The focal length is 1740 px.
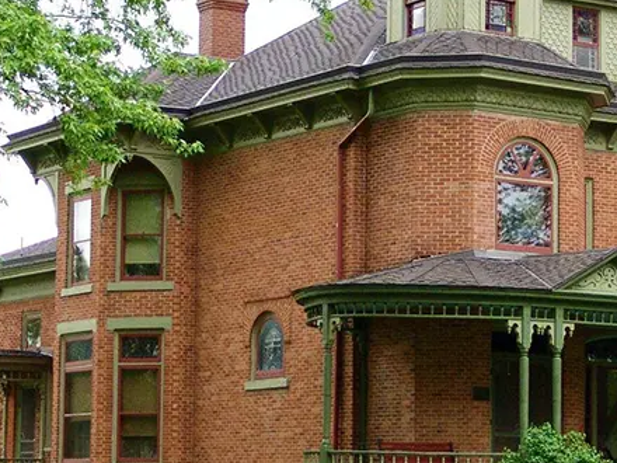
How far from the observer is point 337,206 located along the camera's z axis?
28779 millimetres

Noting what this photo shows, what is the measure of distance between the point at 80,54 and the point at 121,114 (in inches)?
34.5

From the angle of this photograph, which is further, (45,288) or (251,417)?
(45,288)

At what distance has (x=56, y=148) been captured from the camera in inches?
1293

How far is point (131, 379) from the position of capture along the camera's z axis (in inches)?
1264

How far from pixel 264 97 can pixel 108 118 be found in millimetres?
10586

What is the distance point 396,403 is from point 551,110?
5520 millimetres

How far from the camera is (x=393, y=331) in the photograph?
2788 cm

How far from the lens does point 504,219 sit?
28.3 m

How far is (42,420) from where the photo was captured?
35903 millimetres

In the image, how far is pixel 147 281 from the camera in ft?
105

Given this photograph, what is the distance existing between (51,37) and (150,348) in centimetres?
1421

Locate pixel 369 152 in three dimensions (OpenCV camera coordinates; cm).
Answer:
(102, -132, 2894)

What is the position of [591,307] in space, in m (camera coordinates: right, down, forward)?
(4.27, 1.15, 26.20)

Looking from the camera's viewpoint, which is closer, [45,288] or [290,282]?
[290,282]

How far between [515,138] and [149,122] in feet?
33.4

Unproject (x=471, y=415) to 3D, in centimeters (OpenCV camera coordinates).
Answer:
(261, 294, 2771)

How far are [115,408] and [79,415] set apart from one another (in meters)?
1.08

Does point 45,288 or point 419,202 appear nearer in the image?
point 419,202

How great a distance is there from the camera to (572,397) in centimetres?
2943

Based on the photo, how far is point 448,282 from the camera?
1010 inches
